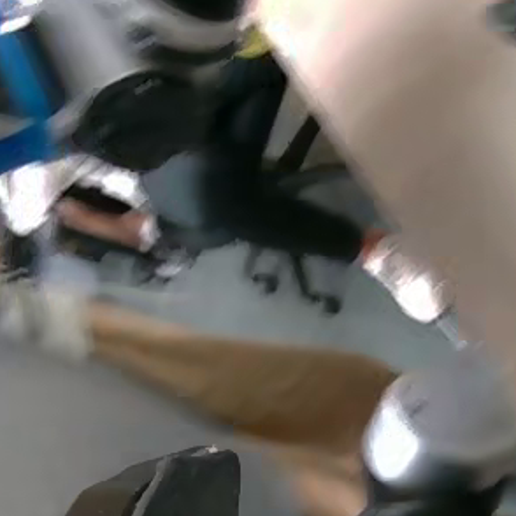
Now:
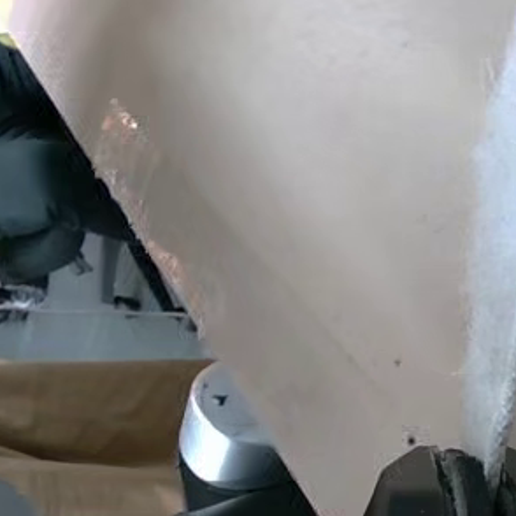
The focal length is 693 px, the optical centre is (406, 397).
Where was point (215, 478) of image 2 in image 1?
[407, 478]
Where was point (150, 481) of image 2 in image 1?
[300, 462]
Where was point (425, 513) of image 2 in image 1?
on the gripper
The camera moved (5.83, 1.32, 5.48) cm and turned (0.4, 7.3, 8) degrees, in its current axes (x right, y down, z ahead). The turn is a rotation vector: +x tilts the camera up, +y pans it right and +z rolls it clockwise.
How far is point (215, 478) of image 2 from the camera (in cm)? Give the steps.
Same point in image 1: (407, 478)
Lens distortion: small
With the camera's turn undone = (407, 478) rotated by (-0.4, -7.3, -8) degrees = (330, 489)
Disparity in x = 330 - 215 = 115 px
Pixels from centre = 330 - 406 = -76 px
Depth = (focal length * move right - pixels from centre * move ahead) / disparity = (693 * 5.83 - (-76) * 5.48) / 115 = (4040.19 - (-416.48)) / 115 = 4456.67 / 115 = 38.8 cm
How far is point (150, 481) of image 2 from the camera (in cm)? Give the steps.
Same point in image 1: (300, 462)
Lens distortion: small
With the camera's turn undone = (300, 462) rotated by (-0.4, -7.3, -8) degrees = (218, 490)
Disparity in x = 218 - 150 = 68 px
Pixels from centre = 218 - 406 = -188 px
Depth = (focal length * move right - pixels from centre * move ahead) / disparity = (693 * 5.83 - (-188) * 5.48) / 68 = (4040.19 - (-1030.24)) / 68 = 5070.43 / 68 = 74.6 cm
